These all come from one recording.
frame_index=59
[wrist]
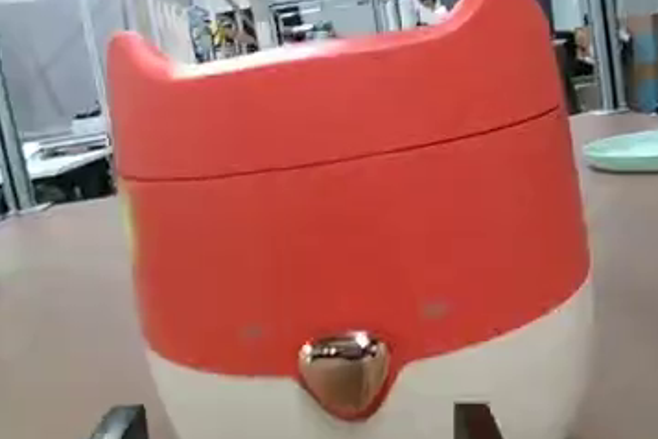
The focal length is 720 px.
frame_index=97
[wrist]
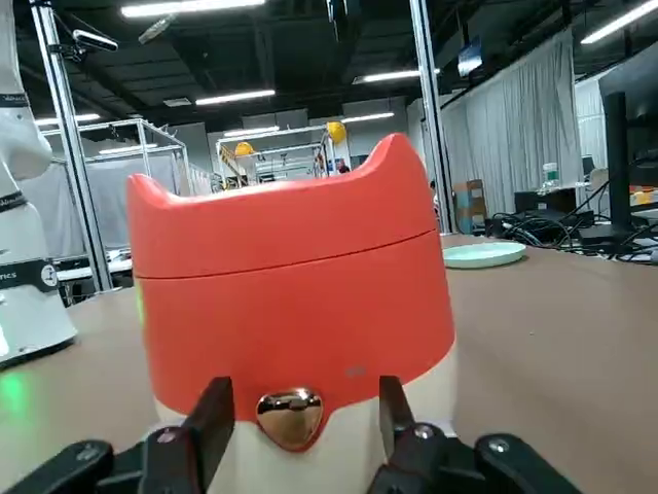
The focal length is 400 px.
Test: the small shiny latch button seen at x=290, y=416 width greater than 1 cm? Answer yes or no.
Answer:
Yes.
